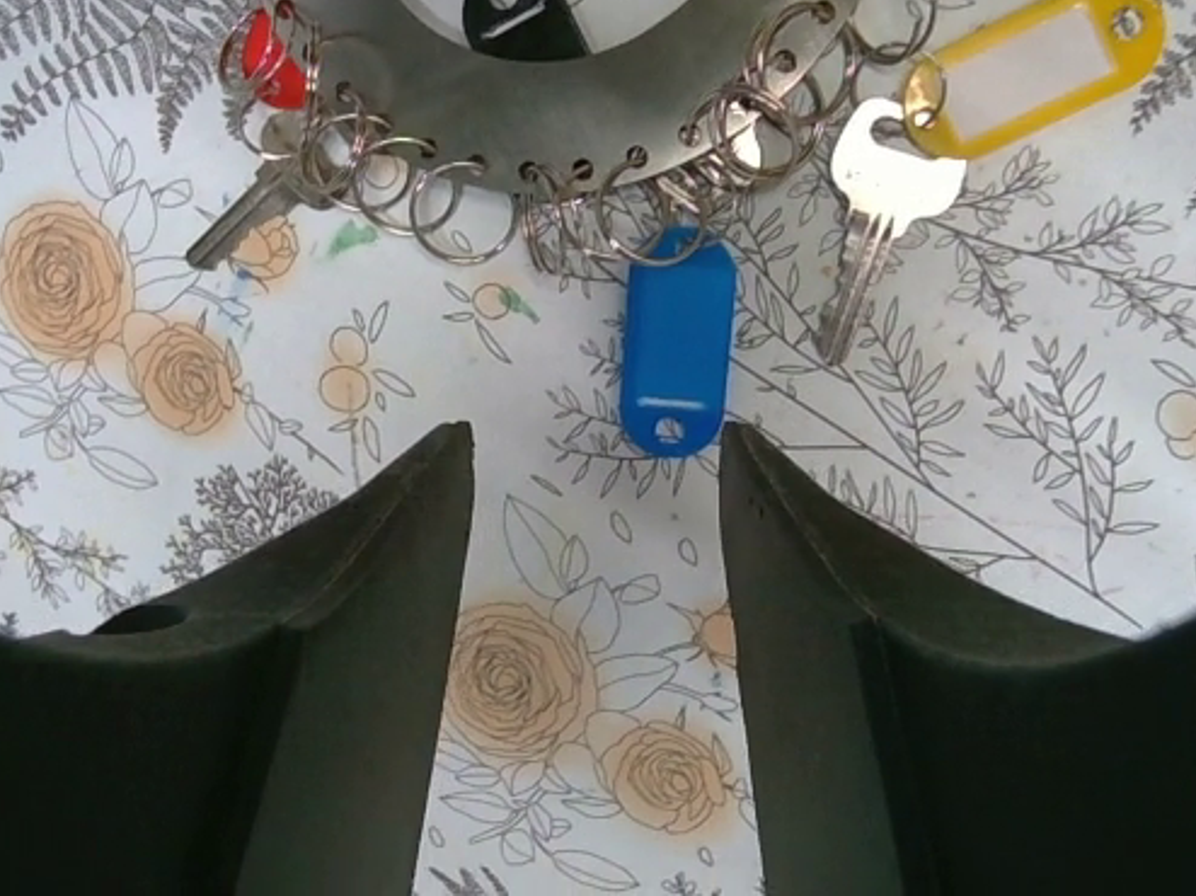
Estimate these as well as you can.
Hauling the yellow tag located at (1088, 42) over to the blue tag located at (679, 337), which side of the yellow tag located at (1088, 42) is the leading side, left or right?
left
If a caption for this image read 'the yellow tag located at (1088, 42) is on the left, the blue tag located at (679, 337) is on the right', would the caption contain an error?
yes
